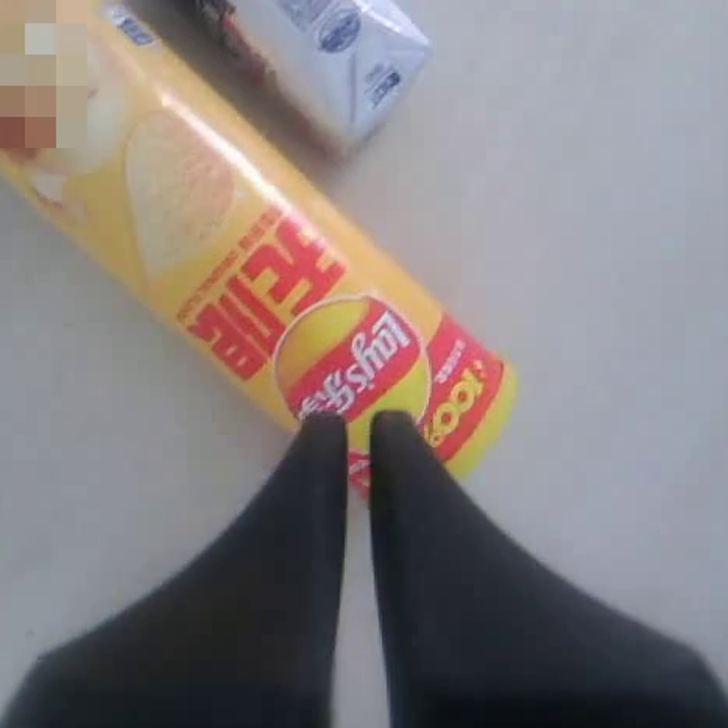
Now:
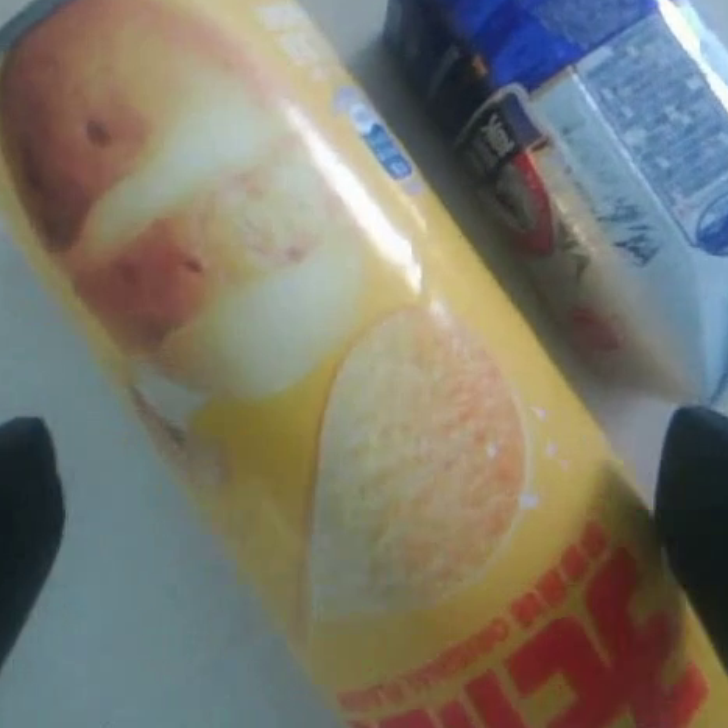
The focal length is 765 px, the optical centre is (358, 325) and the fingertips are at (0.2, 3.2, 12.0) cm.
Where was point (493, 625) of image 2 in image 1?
[231, 253]
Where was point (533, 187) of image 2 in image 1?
[237, 37]
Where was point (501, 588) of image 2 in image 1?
[231, 235]
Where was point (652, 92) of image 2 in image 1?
out of view
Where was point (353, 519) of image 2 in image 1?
[152, 219]
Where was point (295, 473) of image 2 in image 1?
[118, 203]
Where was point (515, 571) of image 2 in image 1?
[237, 226]
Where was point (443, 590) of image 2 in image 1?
[205, 241]
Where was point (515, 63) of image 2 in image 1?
out of view
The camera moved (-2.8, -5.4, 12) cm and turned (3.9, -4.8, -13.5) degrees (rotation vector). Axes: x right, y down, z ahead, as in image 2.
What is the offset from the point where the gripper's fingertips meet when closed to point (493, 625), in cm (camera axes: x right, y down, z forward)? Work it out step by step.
Match in image 1: (231, 253)
Lens distortion: small
Without the rotation = (231, 253) rotated by (-3.9, 4.8, 13.5) degrees = (310, 286)
Shift in y = 286 - 625 = -339 px
Pixels from centre = 286 - 325 = -39 px
Depth = (focal length * move down - pixels from centre * move ahead) / shift = (765 * (-5.4) - (-39) * 12) / (-339) = (-4131 - (-468)) / (-339) = -3663 / (-339) = 10.8 cm
Right of the camera = (x - centre x) * depth / focal length = (493 - 358) * 10.8 / 765 = 1.9 cm
Down from the camera = (y - centre y) * depth / focal length = (625 - 325) * 10.8 / 765 = 4.2 cm
Offset = (right, down, depth) - fingertips = (1.9, 4.2, 10.8) - (0.2, 3.2, 12.0) = (1.7, 1.0, -1.2) cm
Between the fingers? yes
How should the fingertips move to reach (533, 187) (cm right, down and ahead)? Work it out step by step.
Match in image 1: (237, 37)
Lens distortion: small
Without the rotation = (237, 37) rotated by (-3.9, 4.8, 13.5) degrees = (366, 84)
Shift in x = 366 - 533 = -167 px
Pixels from centre = 366 - 358 = 8 px
Depth = (focal length * move right - pixels from centre * move ahead) / shift = (765 * (-2.8) - 8 * 12) / (-167) = (-2142 - 96) / (-167) = -2238 / (-167) = 13.4 cm
Right of the camera = (x - centre x) * depth / focal length = (533 - 358) * 13.4 / 765 = 3.1 cm
Down from the camera = (y - centre y) * depth / focal length = (187 - 325) * 13.4 / 765 = -2.4 cm
Offset = (right, down, depth) - fingertips = (3.1, -2.4, 13.4) - (0.2, 3.2, 12.0) = (2.9, -5.6, 1.4) cm
Between the fingers? no
